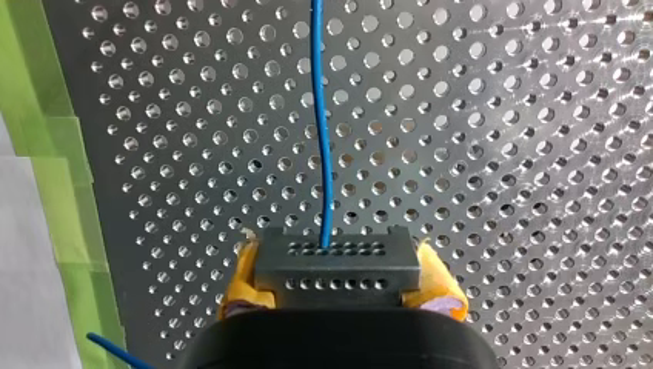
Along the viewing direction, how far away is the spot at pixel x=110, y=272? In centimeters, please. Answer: Around 34.3 centimeters.
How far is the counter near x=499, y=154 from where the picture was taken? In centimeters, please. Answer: 28.7 centimeters or so.
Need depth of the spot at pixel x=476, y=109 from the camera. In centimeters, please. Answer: About 27.8 centimeters from the camera.
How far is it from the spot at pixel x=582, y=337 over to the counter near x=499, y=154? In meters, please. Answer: roughly 0.151 meters
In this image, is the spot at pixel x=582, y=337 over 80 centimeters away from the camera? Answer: No
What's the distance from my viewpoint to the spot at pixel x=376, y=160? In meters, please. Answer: It's 0.299 meters away.
